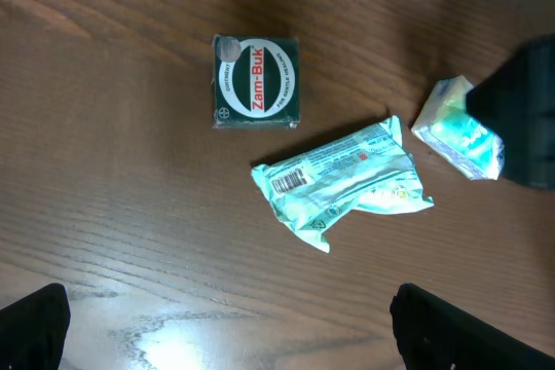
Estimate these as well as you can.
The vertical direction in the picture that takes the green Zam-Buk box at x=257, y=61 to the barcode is down.
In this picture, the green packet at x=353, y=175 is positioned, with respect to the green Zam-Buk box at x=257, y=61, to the right.
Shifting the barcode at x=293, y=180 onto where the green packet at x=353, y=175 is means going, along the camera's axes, 4.2 centimeters right, 0.4 centimeters up and 0.4 centimeters back.
